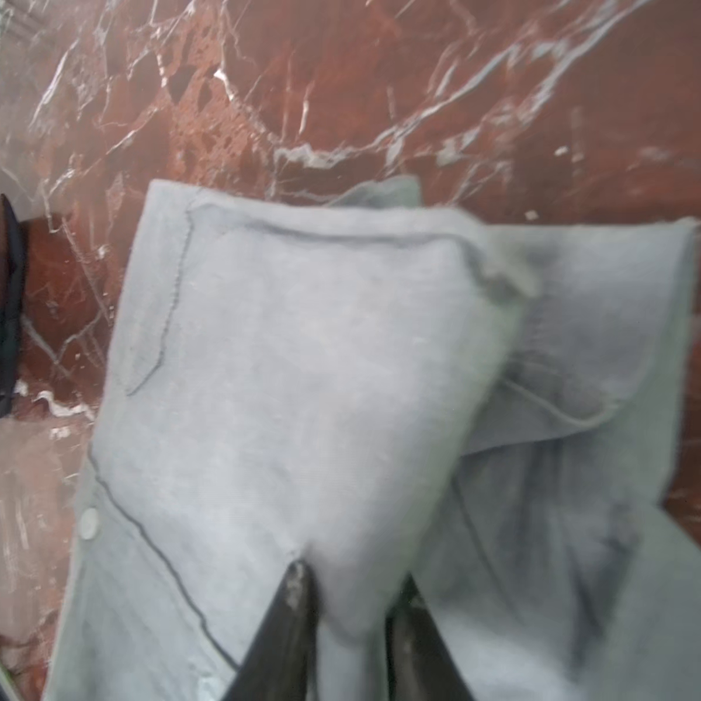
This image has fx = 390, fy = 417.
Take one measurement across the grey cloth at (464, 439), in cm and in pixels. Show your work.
Real span ~ 20.0 cm
Edge pixels: (93, 439), (674, 439)
Span in the image = 674 - 93 = 581 px
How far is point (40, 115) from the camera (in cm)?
40.3
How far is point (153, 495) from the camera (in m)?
0.138
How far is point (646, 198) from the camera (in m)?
0.105
